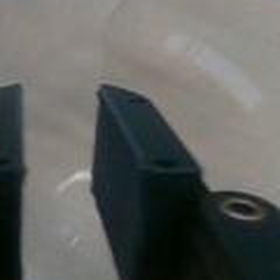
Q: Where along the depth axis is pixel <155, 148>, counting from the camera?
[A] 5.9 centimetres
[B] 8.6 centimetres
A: B
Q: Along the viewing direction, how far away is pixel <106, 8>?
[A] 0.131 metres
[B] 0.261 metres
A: B
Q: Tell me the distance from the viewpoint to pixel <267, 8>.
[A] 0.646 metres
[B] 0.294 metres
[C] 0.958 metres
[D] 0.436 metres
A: B
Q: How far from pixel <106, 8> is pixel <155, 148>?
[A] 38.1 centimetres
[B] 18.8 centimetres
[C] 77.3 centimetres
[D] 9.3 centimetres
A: B
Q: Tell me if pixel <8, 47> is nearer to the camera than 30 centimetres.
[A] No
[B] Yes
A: B
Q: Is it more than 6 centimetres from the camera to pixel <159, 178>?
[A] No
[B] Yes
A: B
